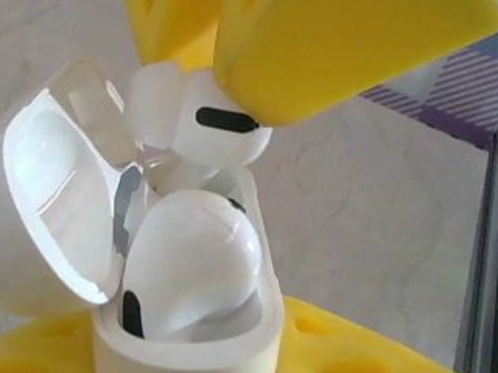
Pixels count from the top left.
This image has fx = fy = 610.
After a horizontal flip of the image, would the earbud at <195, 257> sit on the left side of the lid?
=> Yes
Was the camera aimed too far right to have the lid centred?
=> Yes
